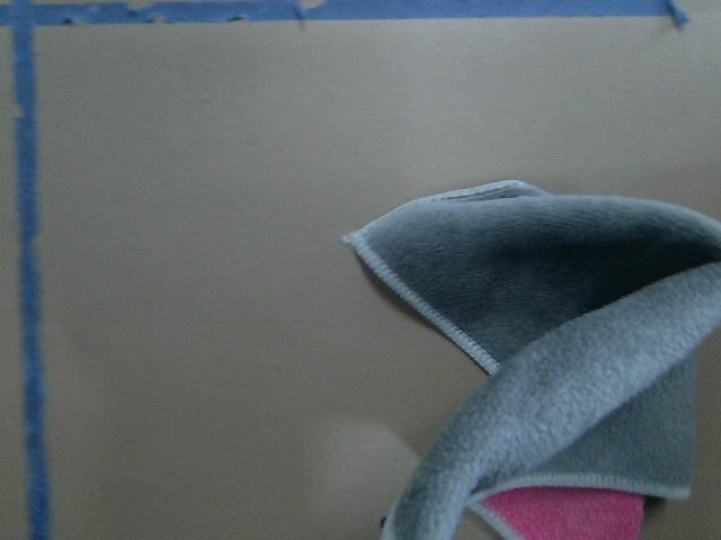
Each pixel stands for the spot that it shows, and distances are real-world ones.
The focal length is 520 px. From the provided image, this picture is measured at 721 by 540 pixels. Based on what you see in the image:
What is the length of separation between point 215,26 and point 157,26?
0.027 metres

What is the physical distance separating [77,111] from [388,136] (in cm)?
14.1

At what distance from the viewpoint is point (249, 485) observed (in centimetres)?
23.2

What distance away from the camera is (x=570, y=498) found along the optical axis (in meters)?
0.231

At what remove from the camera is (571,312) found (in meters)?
0.239

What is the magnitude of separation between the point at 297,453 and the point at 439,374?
0.073 metres

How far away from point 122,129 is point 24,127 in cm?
4.3

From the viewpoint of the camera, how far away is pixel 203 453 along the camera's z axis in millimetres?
231

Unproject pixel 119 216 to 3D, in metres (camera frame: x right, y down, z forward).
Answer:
(-0.109, -0.023, 0.234)

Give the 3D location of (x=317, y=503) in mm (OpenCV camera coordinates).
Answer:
(-20, 105, 233)

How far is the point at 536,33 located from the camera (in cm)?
24.8

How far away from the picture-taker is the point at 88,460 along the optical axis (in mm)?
228

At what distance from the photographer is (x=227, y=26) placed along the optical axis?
0.240m

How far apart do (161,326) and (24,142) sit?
103mm

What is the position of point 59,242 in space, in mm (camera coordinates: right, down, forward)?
(-135, -12, 232)

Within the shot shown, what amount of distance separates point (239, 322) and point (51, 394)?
0.087 metres

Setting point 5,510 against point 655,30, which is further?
point 655,30

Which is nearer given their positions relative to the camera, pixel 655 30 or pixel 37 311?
pixel 37 311

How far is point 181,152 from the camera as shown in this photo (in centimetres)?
23.7

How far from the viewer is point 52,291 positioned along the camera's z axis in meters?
0.231
